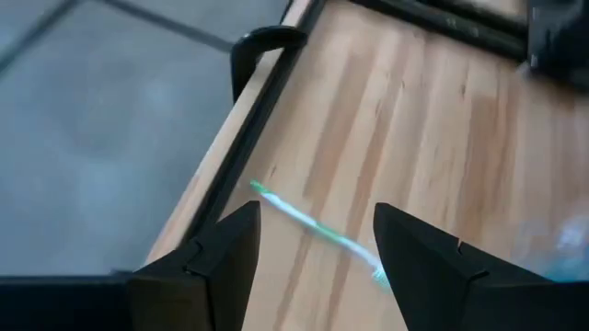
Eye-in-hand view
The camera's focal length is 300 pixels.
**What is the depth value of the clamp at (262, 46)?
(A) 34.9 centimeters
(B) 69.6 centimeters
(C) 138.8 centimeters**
(A)

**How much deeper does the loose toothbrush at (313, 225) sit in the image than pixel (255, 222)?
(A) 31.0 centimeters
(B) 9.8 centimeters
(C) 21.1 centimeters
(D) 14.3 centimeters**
(C)

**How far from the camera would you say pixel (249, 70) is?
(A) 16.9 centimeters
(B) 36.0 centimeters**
(B)

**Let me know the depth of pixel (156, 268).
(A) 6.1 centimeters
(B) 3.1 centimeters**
(A)

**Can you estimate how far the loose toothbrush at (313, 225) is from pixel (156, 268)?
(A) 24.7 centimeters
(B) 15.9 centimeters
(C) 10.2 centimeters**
(A)

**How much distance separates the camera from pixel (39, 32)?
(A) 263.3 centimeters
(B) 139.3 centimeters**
(B)

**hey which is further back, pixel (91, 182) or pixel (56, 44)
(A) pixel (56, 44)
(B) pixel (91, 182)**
(A)

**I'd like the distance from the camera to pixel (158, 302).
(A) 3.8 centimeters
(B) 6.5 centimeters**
(A)

